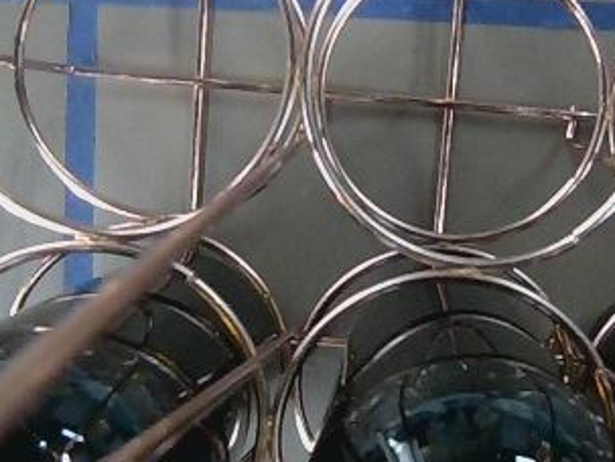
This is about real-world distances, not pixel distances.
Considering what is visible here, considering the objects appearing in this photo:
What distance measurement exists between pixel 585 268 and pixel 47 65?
0.200 m

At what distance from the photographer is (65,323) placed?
0.204 m

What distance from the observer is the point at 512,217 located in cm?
32.9

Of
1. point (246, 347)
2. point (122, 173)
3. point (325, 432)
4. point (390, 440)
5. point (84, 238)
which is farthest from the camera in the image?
point (122, 173)

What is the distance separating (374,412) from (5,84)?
213 mm

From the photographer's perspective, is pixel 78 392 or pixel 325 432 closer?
pixel 78 392

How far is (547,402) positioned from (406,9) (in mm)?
185

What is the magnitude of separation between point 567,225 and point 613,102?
0.063 metres

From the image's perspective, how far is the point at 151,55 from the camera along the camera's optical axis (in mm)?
337

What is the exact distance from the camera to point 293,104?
326 millimetres

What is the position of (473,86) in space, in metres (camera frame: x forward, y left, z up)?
(0.328, -0.058, 0.051)

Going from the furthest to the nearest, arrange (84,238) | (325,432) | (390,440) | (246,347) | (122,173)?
(122,173)
(84,238)
(246,347)
(325,432)
(390,440)

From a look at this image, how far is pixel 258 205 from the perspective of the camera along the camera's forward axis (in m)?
0.339

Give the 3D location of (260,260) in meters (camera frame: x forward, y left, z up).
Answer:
(0.340, 0.016, -0.011)

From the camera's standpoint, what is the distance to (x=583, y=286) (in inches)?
12.92

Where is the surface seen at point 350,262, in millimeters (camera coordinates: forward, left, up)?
(338, -15, -11)

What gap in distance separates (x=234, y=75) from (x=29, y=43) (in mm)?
71

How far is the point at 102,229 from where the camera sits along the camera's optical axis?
12.43 inches

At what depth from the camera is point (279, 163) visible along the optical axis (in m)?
0.325

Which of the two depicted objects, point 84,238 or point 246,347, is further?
point 84,238

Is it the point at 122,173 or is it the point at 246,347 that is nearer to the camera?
the point at 246,347

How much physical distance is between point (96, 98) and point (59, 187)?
3.4 cm

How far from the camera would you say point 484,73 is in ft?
1.073
